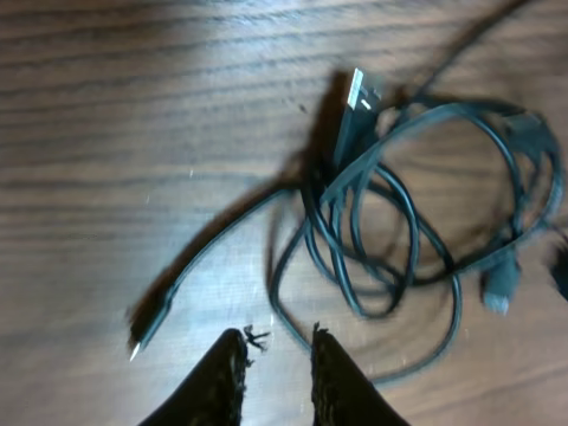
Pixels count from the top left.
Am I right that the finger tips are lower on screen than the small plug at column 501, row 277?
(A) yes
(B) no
A
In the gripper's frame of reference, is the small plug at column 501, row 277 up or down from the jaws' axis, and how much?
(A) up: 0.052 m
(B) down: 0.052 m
B
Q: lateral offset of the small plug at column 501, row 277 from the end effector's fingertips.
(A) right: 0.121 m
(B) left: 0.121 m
A
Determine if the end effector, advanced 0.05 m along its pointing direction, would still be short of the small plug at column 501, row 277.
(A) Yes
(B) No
A
